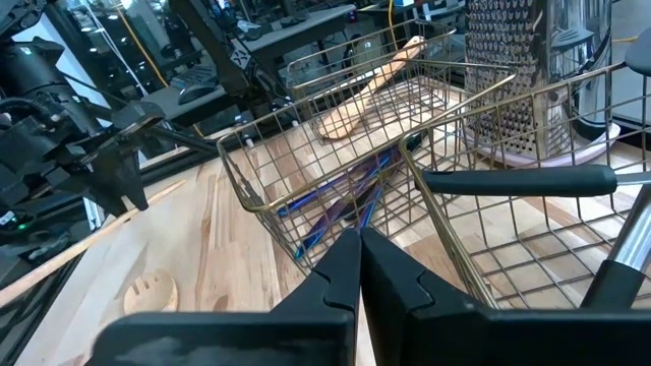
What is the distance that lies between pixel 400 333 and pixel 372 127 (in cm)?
55.9

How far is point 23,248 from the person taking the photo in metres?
0.638

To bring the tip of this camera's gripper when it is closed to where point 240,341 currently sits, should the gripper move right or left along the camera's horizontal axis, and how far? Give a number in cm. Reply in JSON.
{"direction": "left", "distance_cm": 2.0}

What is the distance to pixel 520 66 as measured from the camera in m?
0.314

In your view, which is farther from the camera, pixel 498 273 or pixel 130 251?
pixel 130 251

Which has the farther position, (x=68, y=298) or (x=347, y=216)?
(x=68, y=298)

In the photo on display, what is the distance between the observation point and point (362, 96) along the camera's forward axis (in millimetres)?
651

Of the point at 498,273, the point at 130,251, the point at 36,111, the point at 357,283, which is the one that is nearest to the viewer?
the point at 357,283

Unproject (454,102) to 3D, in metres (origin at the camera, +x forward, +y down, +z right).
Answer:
(0.580, -0.145, 0.217)

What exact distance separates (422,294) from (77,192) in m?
0.412

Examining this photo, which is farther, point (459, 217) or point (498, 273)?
point (459, 217)

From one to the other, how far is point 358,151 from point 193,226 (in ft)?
0.935

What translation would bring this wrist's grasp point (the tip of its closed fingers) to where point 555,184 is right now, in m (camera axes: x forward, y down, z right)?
(0.091, -0.018, 0.127)

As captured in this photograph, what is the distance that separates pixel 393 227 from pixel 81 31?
3.889m

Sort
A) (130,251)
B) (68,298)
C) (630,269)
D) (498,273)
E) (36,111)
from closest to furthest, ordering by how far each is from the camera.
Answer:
(630,269), (498,273), (36,111), (68,298), (130,251)

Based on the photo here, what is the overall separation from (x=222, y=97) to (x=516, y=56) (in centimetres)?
90.3

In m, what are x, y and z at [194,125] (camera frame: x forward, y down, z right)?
(1.045, -0.187, -0.437)

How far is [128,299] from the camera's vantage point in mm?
391

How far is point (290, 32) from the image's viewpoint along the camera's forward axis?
1118mm

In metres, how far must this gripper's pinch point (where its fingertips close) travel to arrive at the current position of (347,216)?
0.275

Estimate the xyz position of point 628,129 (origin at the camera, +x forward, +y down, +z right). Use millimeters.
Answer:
(350, -59, 319)

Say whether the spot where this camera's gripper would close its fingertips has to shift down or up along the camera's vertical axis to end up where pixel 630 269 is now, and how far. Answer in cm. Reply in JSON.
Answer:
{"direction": "down", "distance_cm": 3.0}

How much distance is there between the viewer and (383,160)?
47.3 centimetres

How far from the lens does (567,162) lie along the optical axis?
329mm

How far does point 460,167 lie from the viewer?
1.353 feet

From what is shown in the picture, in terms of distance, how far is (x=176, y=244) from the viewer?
476mm

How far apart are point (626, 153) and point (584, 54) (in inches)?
4.94
